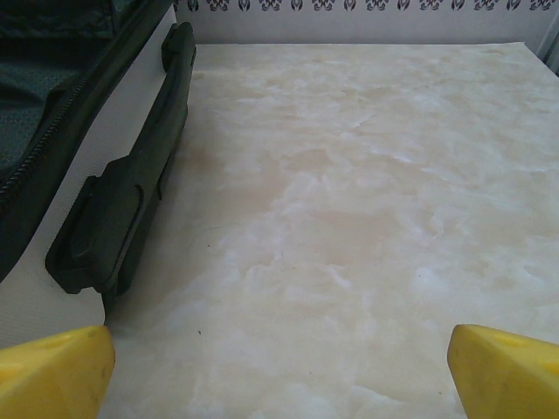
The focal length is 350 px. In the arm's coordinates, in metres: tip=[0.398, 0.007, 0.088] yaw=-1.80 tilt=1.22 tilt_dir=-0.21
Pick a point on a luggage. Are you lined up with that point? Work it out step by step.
Luggage: at (96, 72)
Spot straight below the gripper: (287, 417)
Error right in the picture ≈ -0.076 m
Error up in the picture ≈ 0.100 m
Picture right, in the arm's axes = (cos(yaw), sin(yaw)) = (cos(-1.80), sin(-1.80)) = (-0.227, -0.974)
Picture up, in the arm's axes = (-sin(yaw), cos(yaw)) = (0.974, -0.227)
Move = error right × picture right + error up × picture up = -0.076 × (-0.227, -0.974) + 0.100 × (0.974, -0.227) = (0.115, 0.051) m
Target = tip + move = (0.398, 0.007) + (0.115, 0.051) = (0.513, 0.058) m
Distance to move = √(0.115² + 0.051²) = 0.126 m
Lined up (within 0.02 m)? 0.126 ≥ 0.02, so no
